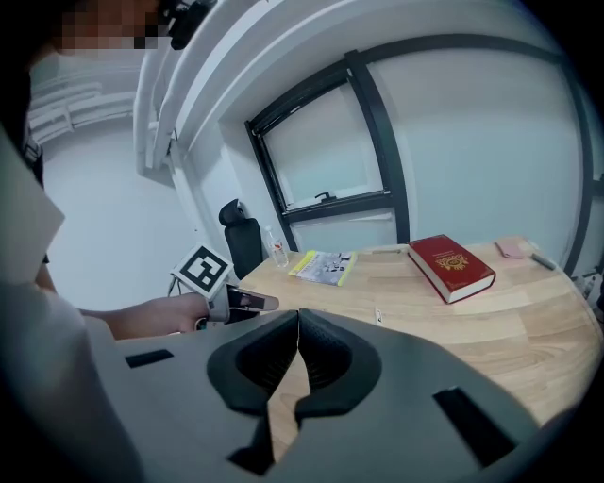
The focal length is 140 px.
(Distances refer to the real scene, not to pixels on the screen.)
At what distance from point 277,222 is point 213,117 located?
3.401 ft

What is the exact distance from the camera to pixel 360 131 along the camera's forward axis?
71.2cm

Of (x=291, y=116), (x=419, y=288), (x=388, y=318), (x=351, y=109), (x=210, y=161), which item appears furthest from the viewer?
(x=210, y=161)

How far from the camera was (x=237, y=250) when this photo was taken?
1149mm

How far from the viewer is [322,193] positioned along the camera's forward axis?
0.989m

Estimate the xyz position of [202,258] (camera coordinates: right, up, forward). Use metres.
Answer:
(-0.143, -0.030, 0.183)

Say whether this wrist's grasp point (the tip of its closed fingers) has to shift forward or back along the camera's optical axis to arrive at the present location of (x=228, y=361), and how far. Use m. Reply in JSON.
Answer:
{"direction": "back", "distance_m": 0.064}

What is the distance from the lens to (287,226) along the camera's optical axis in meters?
1.294

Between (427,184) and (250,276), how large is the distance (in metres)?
1.171

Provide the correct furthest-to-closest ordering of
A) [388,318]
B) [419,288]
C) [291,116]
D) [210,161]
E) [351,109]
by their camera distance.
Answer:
[210,161], [291,116], [351,109], [419,288], [388,318]

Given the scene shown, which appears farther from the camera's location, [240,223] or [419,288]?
[240,223]

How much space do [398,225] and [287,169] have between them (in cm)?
92.1

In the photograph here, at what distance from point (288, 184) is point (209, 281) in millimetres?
1118

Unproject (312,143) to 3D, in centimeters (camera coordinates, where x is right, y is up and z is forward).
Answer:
(9.1, 66.9, 89.6)

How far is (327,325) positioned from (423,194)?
1.003 meters

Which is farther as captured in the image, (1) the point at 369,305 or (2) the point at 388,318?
(1) the point at 369,305

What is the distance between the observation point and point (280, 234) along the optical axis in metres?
1.272

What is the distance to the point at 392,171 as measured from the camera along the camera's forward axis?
650mm

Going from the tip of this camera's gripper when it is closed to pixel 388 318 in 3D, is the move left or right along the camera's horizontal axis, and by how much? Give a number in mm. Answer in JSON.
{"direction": "right", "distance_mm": 230}

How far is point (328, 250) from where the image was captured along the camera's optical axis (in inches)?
48.47

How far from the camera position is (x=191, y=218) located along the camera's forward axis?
1249 mm

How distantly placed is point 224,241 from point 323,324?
1671 millimetres

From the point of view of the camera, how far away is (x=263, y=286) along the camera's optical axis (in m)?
0.632

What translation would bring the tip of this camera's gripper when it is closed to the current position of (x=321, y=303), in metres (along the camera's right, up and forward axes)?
(0.076, -0.157, 0.325)

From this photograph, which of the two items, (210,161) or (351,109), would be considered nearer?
(351,109)

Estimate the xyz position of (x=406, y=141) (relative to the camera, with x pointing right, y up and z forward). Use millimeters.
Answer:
(610, 553, 609)

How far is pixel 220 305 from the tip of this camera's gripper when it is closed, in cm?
13.6
